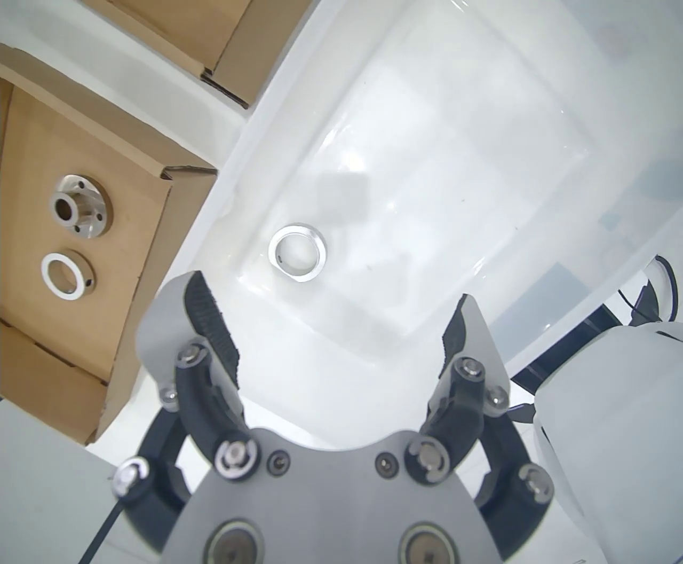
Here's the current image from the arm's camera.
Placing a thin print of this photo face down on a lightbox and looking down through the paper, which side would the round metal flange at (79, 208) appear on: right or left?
right
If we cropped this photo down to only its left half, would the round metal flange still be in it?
yes
